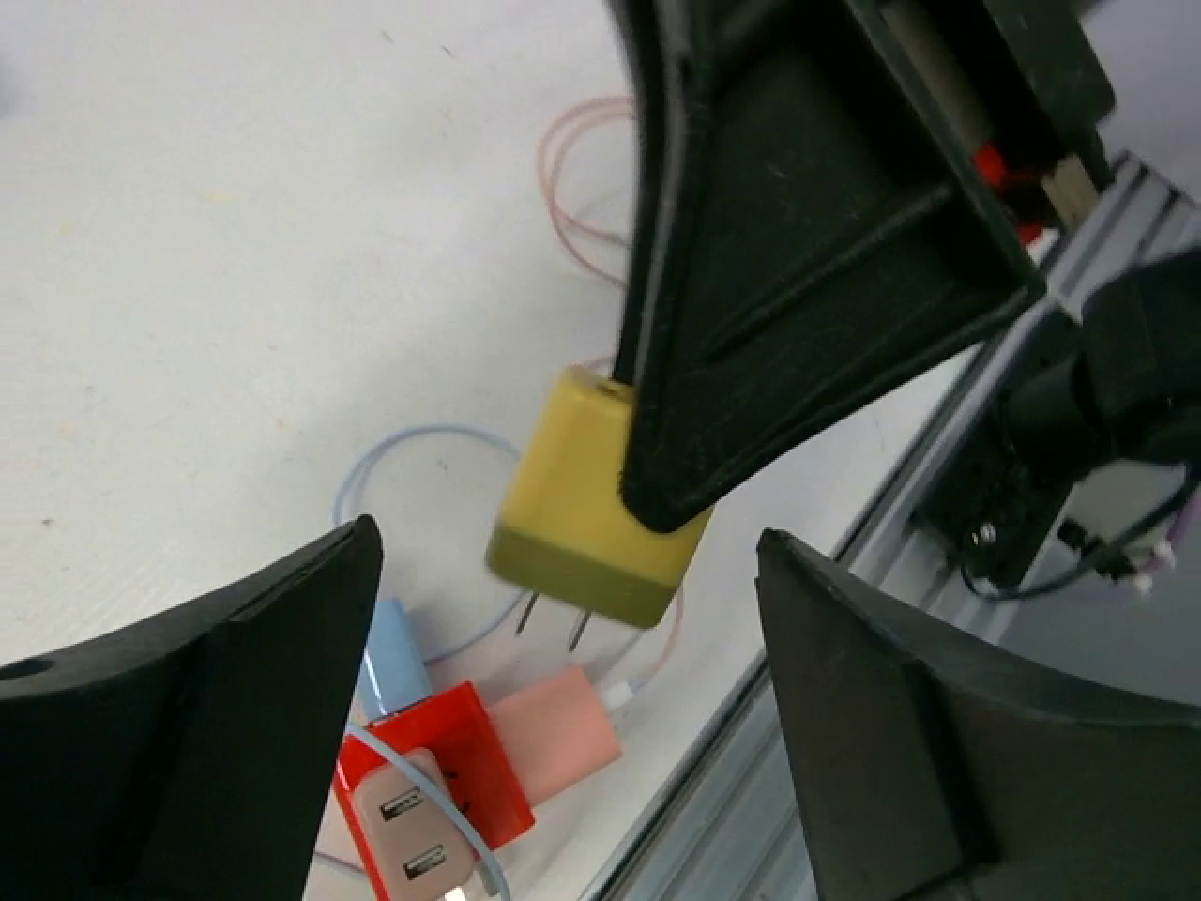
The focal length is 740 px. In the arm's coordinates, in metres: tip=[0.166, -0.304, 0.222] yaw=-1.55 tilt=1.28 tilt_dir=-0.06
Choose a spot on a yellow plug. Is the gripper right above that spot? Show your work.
Yellow plug: at (569, 543)
Going straight down, the gripper lands at: (568, 542)
Gap right in the image ≈ 0.000 m
Gap up in the image ≈ -0.001 m
Image right, in the arm's axes = (cos(yaw), sin(yaw)) = (cos(-1.55), sin(-1.55)) = (0.021, -1.000)
Image up, in the arm's axes = (-sin(yaw), cos(yaw)) = (1.000, 0.021)
Move = gap right * image right + gap up * image up = 0.000 * (0.021, -1.000) + (-0.001) * (1.000, 0.021) = (-0.001, 0.000) m
Target = tip + move = (0.166, -0.304) + (-0.001, 0.000) = (0.165, -0.304) m
Length of the move = sqrt((-0.001)^2 + 0.000^2) = 0.001 m
Lined up (within 0.02 m)? 0.001 < 0.02, so yes
